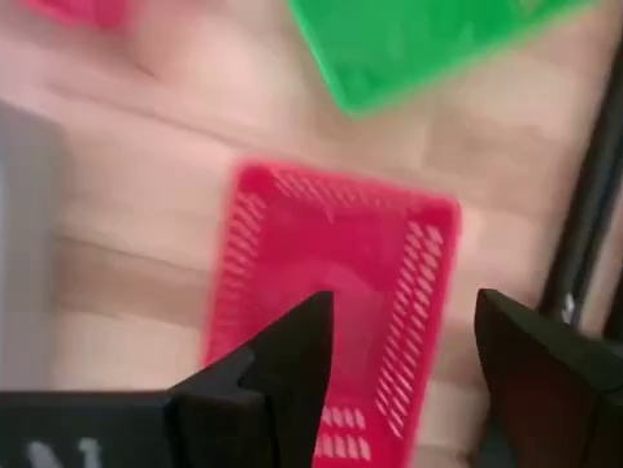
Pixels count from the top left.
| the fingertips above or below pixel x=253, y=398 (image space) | above |
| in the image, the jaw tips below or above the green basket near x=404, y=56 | below |
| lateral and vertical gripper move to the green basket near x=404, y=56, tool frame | right: 11 mm, up: 67 mm |
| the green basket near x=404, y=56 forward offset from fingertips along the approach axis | 157 mm |
